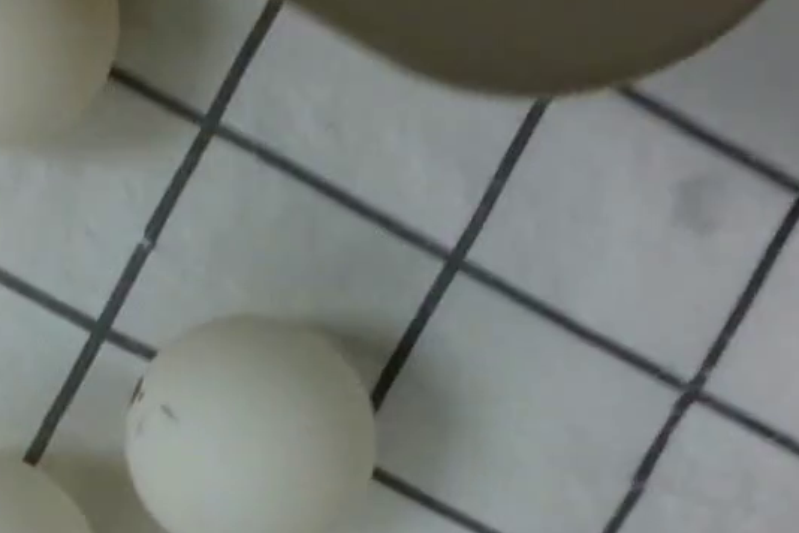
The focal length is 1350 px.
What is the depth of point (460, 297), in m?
0.235
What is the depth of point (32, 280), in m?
0.231
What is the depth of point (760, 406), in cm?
24.0
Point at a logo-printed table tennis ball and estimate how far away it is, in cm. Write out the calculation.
Location: (249, 413)
Edges: (126, 440), (374, 440)
Size in pixels = 374 - 126 = 248 px
Real size ≈ 3.9 cm
Distance = focal length × real size / size in pixels = 1350 × 3.9 / 248 = 21.2 cm
